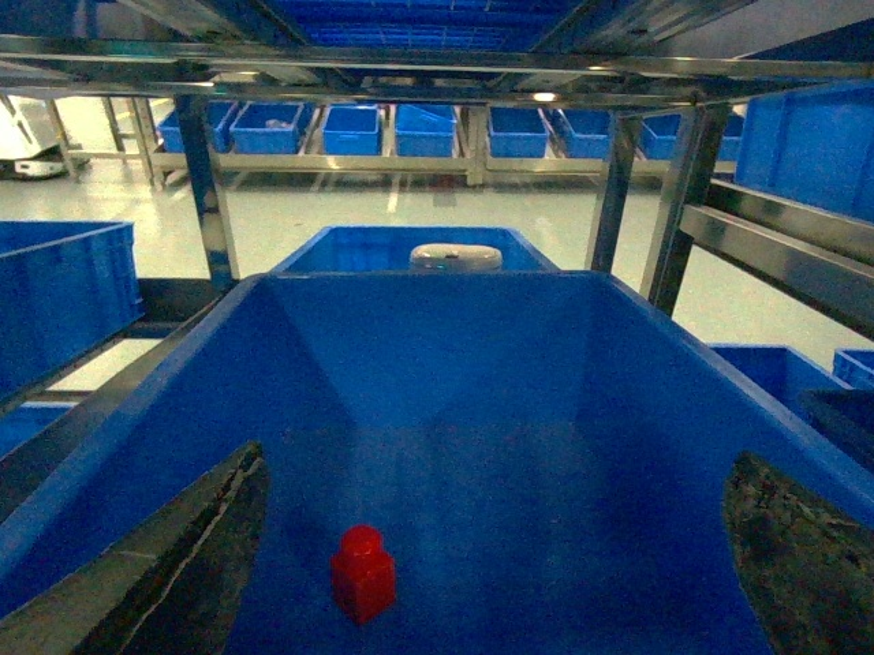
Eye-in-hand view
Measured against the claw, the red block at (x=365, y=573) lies left.
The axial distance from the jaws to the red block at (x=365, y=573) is 14 cm.
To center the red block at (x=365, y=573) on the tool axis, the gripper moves 6 cm left and 23 cm down.
